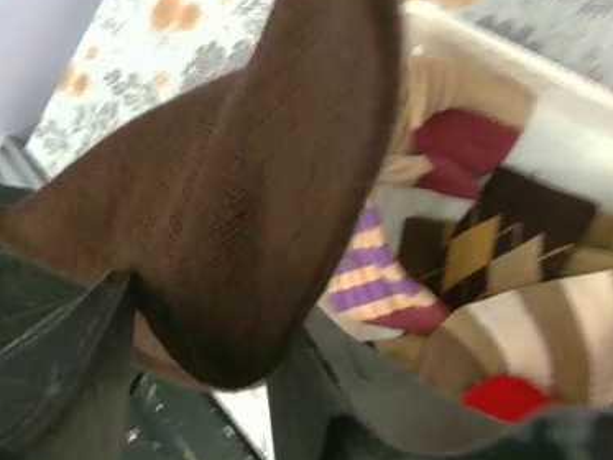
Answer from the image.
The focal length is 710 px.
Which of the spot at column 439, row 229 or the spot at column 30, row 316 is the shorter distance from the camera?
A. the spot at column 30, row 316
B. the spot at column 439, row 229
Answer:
A
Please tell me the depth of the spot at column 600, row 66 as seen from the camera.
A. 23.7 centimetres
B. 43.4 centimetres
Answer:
B
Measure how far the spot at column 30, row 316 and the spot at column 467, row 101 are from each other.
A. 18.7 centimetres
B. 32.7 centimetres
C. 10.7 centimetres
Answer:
B
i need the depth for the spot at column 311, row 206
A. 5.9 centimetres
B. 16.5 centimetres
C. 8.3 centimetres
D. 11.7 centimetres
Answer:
D
